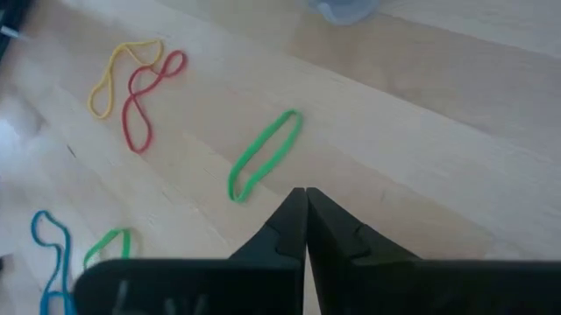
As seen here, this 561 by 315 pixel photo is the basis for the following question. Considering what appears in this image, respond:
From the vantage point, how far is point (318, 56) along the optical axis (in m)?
0.202

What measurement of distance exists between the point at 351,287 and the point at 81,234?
31.8 cm

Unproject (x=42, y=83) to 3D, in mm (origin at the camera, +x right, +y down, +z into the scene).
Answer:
(-320, -101, 382)

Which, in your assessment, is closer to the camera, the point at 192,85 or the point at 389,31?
the point at 389,31

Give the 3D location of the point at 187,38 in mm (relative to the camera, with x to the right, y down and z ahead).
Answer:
(-86, -114, 267)

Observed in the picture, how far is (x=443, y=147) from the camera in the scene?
0.157 metres

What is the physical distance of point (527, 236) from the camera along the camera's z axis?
0.135 m

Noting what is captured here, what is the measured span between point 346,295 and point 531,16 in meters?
0.180

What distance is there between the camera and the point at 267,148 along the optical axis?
8.16 inches

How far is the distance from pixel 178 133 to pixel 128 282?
0.232 m

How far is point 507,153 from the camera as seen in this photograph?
0.470ft

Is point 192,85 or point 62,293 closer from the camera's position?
point 192,85

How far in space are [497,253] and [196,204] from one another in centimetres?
19.5

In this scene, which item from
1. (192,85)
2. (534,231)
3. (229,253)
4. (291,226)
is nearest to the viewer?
(291,226)

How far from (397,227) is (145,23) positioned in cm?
31.2

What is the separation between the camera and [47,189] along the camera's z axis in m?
0.331

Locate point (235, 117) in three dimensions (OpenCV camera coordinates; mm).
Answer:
(-34, -32, 226)

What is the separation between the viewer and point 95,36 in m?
0.343

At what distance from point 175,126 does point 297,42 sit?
0.128m

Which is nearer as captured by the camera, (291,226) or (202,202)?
(291,226)

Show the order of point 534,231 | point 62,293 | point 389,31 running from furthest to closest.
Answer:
1. point 62,293
2. point 389,31
3. point 534,231

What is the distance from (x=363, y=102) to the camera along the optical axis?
18.2 cm

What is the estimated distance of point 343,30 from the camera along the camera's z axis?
0.645 ft
